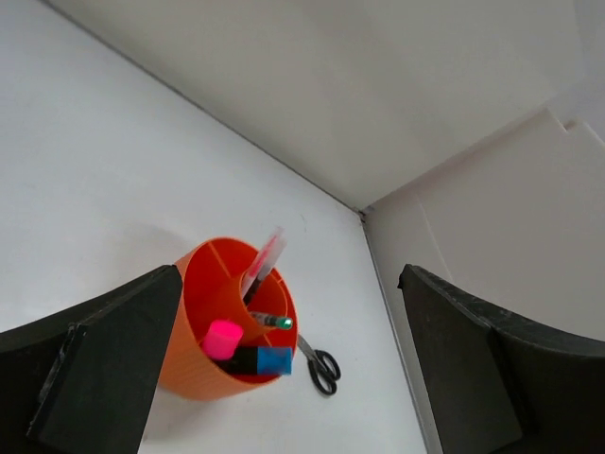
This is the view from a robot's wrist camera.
Question: Hey, which is nearer the camera, the spot at pixel (129, 287) or the spot at pixel (271, 399)?
Answer: The spot at pixel (129, 287) is closer to the camera.

Question: Hey, which is nearer the camera, the spot at pixel (548, 429) or the spot at pixel (315, 340)?
Answer: The spot at pixel (548, 429) is closer to the camera.

Question: Hey, which is nearer the camera, the spot at pixel (156, 46) or the spot at pixel (415, 160)?
Answer: The spot at pixel (156, 46) is closer to the camera.

Question: Could you estimate how far the spot at pixel (34, 154) is from the camera?
Answer: It's roughly 364 millimeters from the lens.

Question: Give an estimate of the distance between the spot at pixel (315, 340) and the spot at pixel (156, 46).
Answer: Estimated: 507 millimeters.

Question: Based on this photo, what's the distance between the spot at pixel (548, 429) and the spot at pixel (415, 160)?
Answer: Best guess: 852 millimeters.

